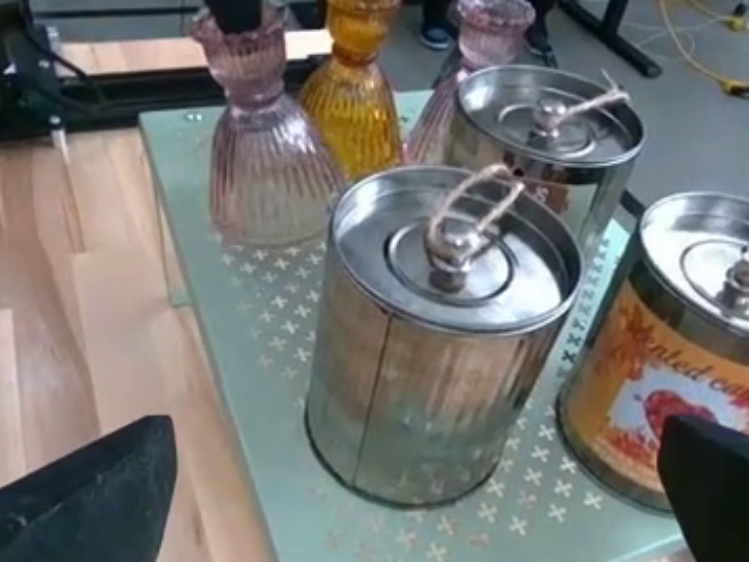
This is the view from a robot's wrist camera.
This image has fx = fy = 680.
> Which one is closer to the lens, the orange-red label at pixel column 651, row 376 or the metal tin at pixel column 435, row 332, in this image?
metal tin
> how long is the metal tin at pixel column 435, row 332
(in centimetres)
11
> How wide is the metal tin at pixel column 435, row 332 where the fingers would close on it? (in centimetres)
7
